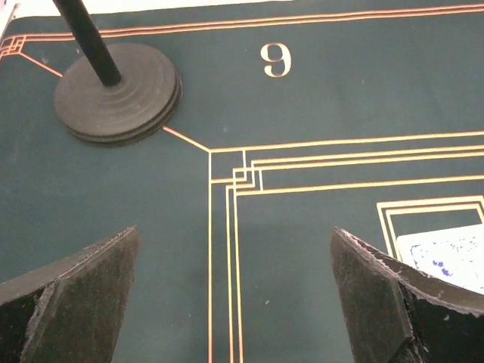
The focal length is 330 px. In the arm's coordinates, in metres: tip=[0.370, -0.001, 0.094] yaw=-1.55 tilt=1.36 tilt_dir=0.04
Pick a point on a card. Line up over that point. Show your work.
Card: at (480, 256)
Spot straight below the gripper: (244, 278)
Offset right in the picture ≈ 0.157 m
Offset up in the picture ≈ 0.012 m
Picture right, in the arm's axes = (cos(yaw), sin(yaw)) = (cos(-1.55), sin(-1.55)) = (0.021, -1.000)
Picture up, in the arm's axes = (-sin(yaw), cos(yaw)) = (1.000, 0.021)
Move = offset right · picture right + offset up · picture up = 0.157 · (0.021, -1.000) + 0.012 · (1.000, 0.021) = (0.015, -0.157) m
Target = tip + move = (0.370, -0.001) + (0.015, -0.157) = (0.385, -0.158) m
Distance to move = √(0.015² + (-0.157)²) = 0.158 m
Lined up before the move (within 0.02 m)? 0.158 ≥ 0.02, so no
